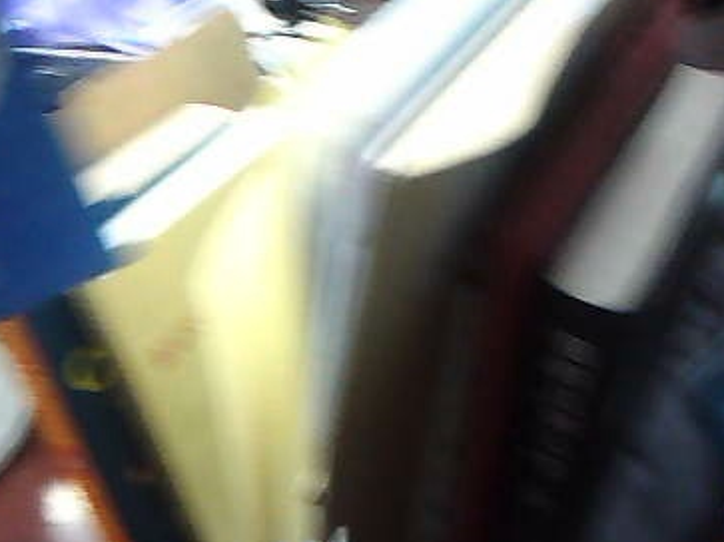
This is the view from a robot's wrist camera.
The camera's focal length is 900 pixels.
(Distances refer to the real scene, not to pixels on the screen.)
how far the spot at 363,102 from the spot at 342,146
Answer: 0.009 m
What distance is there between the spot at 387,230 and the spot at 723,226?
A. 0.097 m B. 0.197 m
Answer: B. 0.197 m
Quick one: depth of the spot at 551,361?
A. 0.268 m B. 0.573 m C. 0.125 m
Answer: A. 0.268 m
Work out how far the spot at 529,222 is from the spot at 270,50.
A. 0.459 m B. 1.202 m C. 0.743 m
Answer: C. 0.743 m
